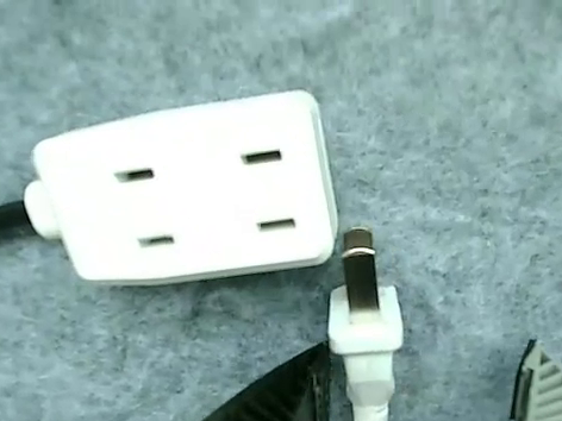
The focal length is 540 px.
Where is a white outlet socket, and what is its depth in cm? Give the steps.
Position in the image: (179, 188)
Opposite edges: (166, 109), (191, 278)
Size in the image = √((191 − 166)² + (278 − 109)²) = 171 px
Real size ≈ 3.2 cm
Distance = focal length × real size / size in the image = 540 × 3.2 / 171 = 10.1 cm
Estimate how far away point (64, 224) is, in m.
0.102
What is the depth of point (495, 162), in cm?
12.4
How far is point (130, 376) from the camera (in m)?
0.130
